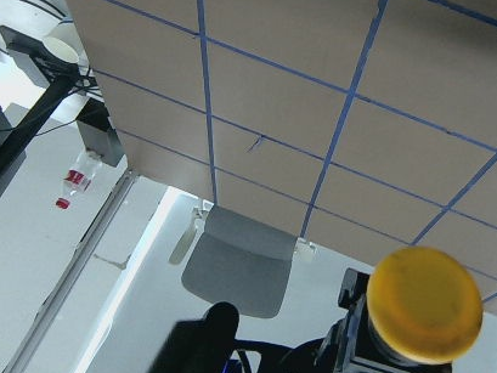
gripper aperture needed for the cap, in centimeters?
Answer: about 5.3 cm
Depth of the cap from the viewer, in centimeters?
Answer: about 25.4 cm
